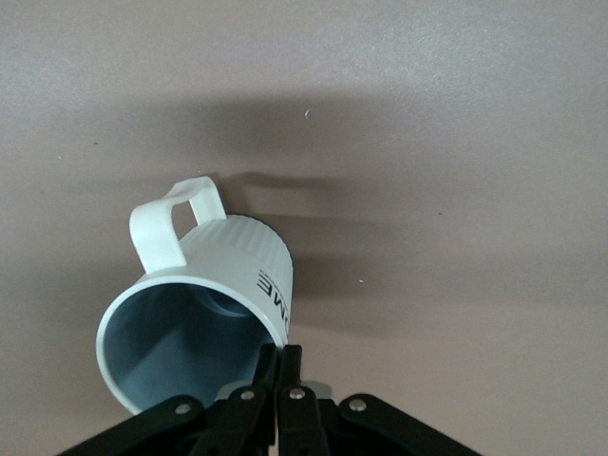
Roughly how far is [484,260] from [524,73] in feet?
0.356

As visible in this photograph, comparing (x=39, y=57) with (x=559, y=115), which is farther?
(x=39, y=57)

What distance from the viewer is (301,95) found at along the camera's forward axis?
207 millimetres

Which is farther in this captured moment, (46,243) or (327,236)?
(46,243)

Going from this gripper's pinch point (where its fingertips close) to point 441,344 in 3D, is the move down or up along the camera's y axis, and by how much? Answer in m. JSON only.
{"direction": "down", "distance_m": 0.020}

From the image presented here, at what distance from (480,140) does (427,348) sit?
14.4cm

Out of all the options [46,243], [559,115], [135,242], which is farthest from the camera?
[46,243]

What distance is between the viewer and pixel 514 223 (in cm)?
21.9

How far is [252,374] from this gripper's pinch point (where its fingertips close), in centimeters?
4.9

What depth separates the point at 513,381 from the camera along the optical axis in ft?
0.848

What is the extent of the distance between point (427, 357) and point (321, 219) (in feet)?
0.414

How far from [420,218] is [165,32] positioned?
0.598ft

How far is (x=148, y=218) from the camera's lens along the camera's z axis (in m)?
0.151

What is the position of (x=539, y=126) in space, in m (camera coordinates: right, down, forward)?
(0.127, -0.056, 0.199)

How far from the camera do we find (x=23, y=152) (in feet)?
0.784

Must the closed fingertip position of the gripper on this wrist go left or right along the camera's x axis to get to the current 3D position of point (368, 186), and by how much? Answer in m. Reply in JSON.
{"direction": "right", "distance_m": 0.048}

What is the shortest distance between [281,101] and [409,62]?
73mm

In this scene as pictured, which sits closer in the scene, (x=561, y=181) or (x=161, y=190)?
(x=561, y=181)

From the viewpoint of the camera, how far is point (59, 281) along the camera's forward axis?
0.894ft

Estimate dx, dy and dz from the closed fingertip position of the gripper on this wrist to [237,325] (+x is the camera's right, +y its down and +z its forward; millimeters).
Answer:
(-35, 4, 81)

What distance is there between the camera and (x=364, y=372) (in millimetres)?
270

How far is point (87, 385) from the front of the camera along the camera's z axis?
0.307m

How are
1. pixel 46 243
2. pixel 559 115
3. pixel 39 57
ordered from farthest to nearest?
pixel 46 243, pixel 39 57, pixel 559 115

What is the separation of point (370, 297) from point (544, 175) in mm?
127

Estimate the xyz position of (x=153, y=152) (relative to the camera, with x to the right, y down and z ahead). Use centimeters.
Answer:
(-9.6, -4.8, 22.9)

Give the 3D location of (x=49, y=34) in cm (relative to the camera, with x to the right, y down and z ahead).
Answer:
(-14.8, -11.3, 21.1)

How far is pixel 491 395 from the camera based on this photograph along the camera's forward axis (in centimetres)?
26.5
